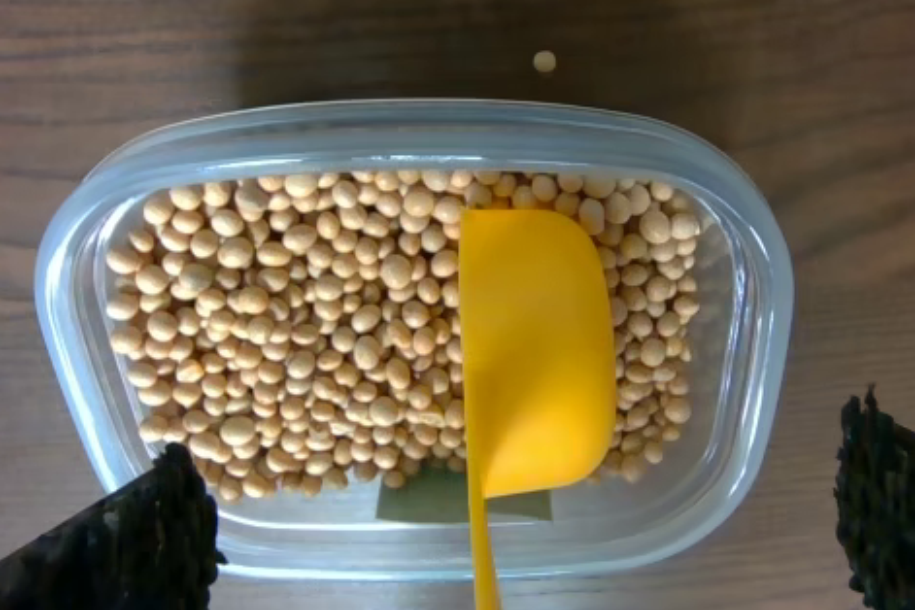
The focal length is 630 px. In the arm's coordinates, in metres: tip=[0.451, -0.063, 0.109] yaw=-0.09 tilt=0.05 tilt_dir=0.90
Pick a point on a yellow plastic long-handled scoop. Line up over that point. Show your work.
Yellow plastic long-handled scoop: at (535, 304)
Where the gripper would land: (496, 360)
Gap right in the picture ≈ 0.009 m
Gap up in the picture ≈ 0.010 m
Picture right, in the arm's axes = (cos(yaw), sin(yaw)) = (cos(-0.09), sin(-0.09)) = (0.996, -0.090)
Picture up, in the arm's axes = (-sin(yaw), cos(yaw)) = (0.090, 0.996)
Move = gap right × picture right + gap up × picture up = 0.009 × (0.996, -0.090) + 0.010 × (0.090, 0.996) = (0.010, 0.009) m
New position = tip + move = (0.451, -0.063) + (0.010, 0.009) = (0.461, -0.054) m
Distance to move = √(0.010² + 0.009²) = 0.013 m
Lined up before moving (within 0.02 m)? 0.013 < 0.02, so yes
